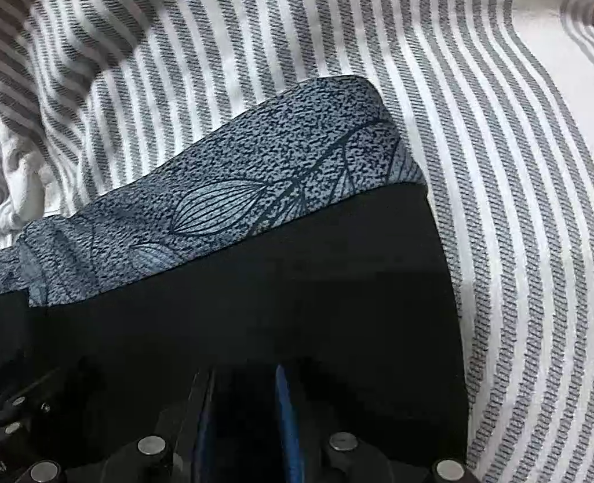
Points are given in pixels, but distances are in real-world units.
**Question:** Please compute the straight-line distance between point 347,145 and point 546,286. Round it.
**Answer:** 10 centimetres

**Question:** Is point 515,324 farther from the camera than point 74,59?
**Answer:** no

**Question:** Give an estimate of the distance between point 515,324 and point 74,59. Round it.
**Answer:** 28 centimetres

